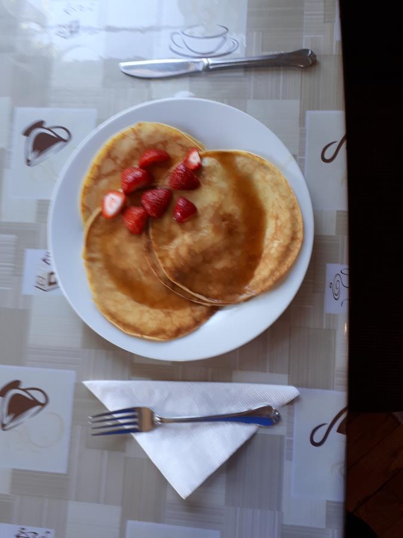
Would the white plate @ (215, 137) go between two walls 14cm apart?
No.
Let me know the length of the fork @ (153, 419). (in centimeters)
19.4
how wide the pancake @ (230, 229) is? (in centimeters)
15.7
